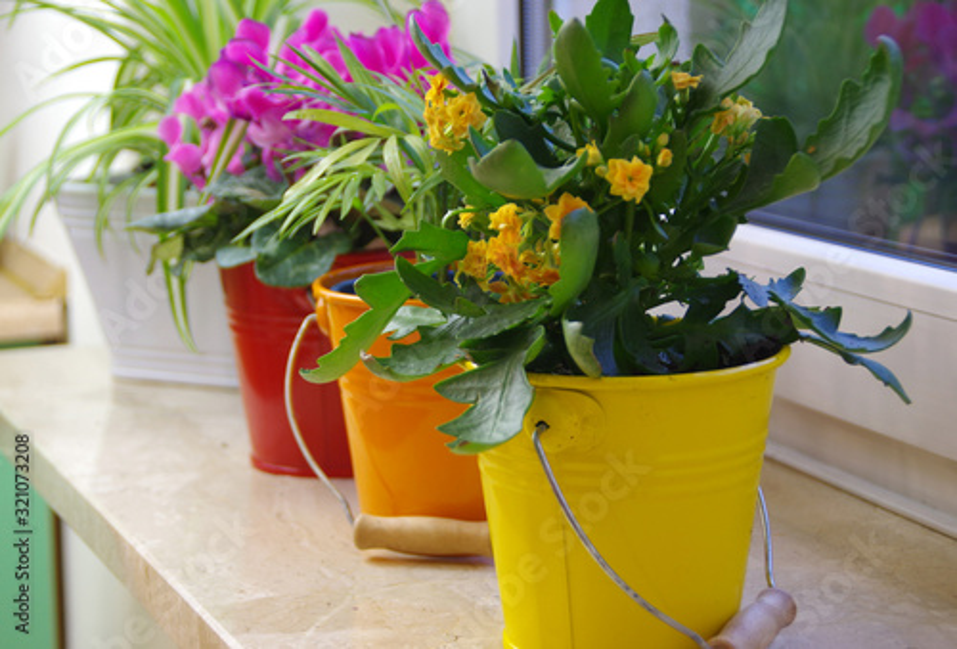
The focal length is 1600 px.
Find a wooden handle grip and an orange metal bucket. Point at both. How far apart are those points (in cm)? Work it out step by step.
Wooden handle grip: pixel (423, 537), depth ≈ 83.4 cm
Orange metal bucket: pixel (397, 427), depth ≈ 84.2 cm
Difference in the image plane ≈ 5.8 cm
Depth difference = 84.2 - 83.4 = 0.8 cm
Total distance = sqrt(difference in the image plane^2 + depth difference^2) = sqrt(5.8^2 + 0.8^2) = 5.9 cm
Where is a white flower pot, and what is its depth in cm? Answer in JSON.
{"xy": [146, 299], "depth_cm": 113.8}
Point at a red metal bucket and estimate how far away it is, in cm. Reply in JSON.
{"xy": [267, 374], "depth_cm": 96.2}
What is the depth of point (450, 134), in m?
0.680
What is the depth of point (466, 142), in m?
0.687
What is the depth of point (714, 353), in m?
0.697
